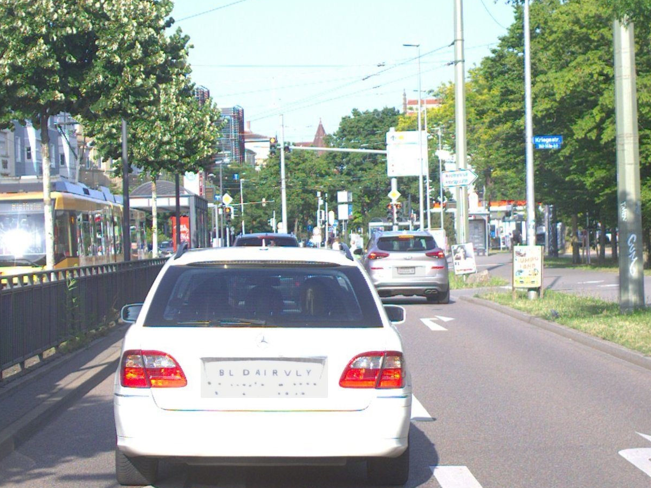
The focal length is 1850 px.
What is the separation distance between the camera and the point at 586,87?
57.0 meters

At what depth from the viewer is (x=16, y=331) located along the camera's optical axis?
661 inches

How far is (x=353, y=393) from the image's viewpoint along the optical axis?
1006 cm

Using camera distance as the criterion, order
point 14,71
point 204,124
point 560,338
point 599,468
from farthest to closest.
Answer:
1. point 204,124
2. point 560,338
3. point 14,71
4. point 599,468

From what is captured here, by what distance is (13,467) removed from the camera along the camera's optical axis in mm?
12287

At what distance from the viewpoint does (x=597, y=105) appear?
59949mm

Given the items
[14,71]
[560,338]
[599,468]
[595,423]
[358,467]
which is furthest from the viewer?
[560,338]

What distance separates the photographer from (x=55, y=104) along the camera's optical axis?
25.2 metres

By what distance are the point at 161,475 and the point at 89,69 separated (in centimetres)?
1503

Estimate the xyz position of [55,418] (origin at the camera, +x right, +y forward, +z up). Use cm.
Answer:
(-214, 1464, -138)

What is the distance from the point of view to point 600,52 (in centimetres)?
5792

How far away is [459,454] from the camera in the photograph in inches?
523

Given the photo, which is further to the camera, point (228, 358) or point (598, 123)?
point (598, 123)

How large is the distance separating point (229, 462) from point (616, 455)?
12.9 ft

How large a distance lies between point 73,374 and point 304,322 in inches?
342

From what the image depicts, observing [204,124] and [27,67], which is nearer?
[27,67]

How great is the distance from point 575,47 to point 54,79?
123ft

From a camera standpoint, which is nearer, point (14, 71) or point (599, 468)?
point (599, 468)

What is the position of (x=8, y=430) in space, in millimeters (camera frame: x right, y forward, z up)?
(-2340, 13598, -1364)

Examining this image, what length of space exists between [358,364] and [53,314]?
31.7 feet

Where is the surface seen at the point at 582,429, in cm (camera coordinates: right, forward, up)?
(204, 1467, -146)

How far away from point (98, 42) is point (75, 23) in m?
0.83

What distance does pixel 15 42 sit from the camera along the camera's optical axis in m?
24.0
